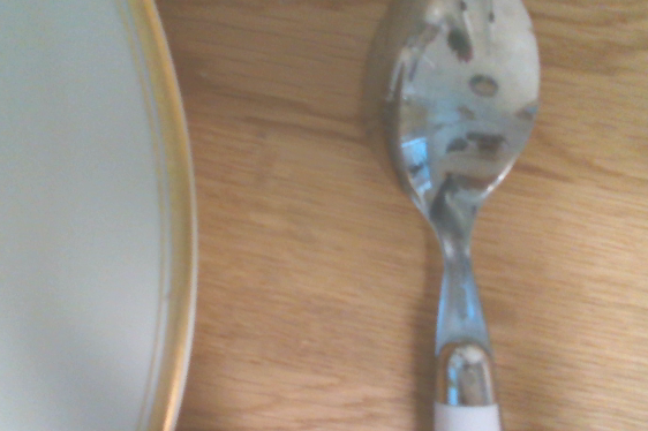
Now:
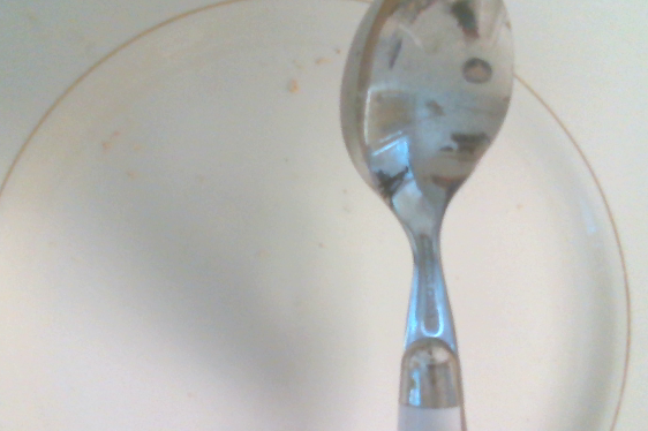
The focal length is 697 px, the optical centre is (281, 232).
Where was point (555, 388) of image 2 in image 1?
out of view
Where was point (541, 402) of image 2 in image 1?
out of view
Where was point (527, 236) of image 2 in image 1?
out of view
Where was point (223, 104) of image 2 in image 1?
out of view
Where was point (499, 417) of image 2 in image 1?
out of view
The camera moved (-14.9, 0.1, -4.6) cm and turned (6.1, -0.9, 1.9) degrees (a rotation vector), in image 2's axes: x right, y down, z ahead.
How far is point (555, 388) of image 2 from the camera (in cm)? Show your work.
In image 1: out of view, so can't triangulate
Depth ≈ 18.5 cm
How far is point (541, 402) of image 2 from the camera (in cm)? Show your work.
In image 1: out of view, so can't triangulate
Depth ≈ 18.5 cm
